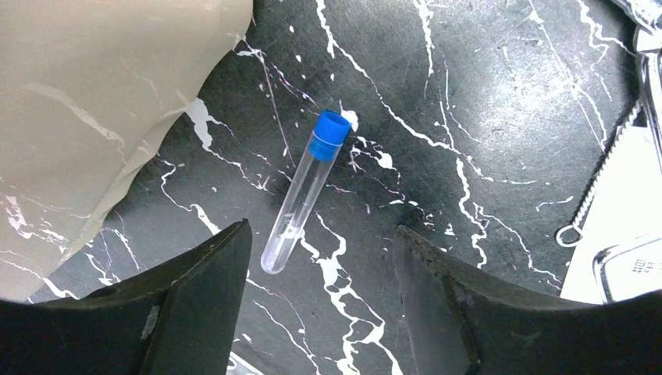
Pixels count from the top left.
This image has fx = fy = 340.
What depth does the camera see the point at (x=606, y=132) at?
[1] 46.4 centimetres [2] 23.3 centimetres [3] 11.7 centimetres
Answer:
3
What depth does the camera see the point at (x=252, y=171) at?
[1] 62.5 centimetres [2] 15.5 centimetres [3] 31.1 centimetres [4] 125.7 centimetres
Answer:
2
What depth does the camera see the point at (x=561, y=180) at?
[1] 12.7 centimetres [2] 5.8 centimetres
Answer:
1
